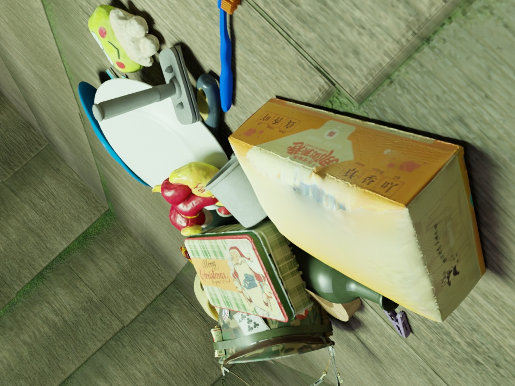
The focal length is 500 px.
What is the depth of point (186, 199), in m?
0.63
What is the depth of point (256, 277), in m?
0.62
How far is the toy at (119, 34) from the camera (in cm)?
61.3
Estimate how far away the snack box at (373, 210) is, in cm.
43.2
